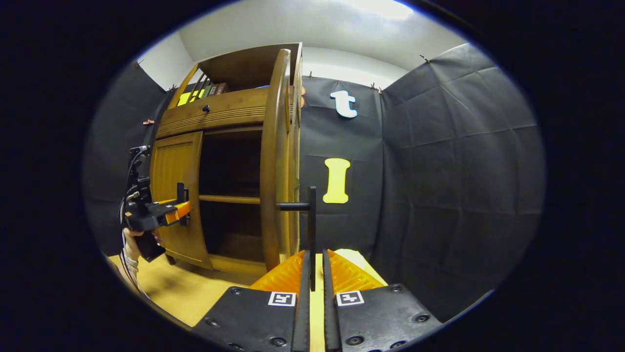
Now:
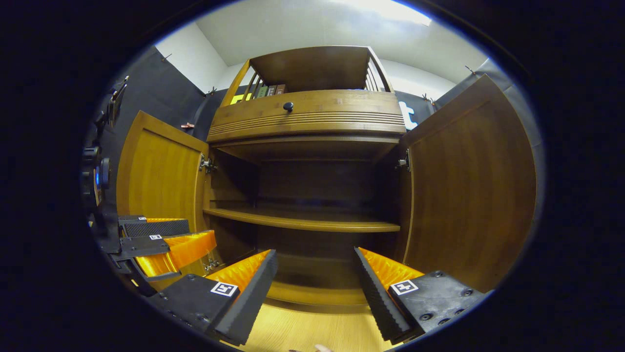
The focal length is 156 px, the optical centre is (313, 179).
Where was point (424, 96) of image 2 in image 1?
[372, 85]
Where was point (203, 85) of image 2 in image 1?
[165, 84]
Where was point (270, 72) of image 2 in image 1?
[215, 72]
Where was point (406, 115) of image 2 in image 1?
[346, 104]
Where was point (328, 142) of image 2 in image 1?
[233, 133]
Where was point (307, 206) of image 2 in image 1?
[239, 189]
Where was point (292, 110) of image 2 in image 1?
[209, 110]
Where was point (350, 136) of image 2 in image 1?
[248, 127]
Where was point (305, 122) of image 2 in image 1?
[216, 119]
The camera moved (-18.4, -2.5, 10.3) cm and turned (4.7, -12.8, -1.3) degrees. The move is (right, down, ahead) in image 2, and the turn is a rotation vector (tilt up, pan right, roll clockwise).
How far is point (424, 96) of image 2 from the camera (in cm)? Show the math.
Match in image 1: (372, 85)
Lens distortion: too large to triangulate
Estimated depth ≈ 93.4 cm
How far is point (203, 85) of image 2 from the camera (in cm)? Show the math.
Match in image 1: (165, 84)
Lens distortion: too large to triangulate
Estimated depth ≈ 102.2 cm
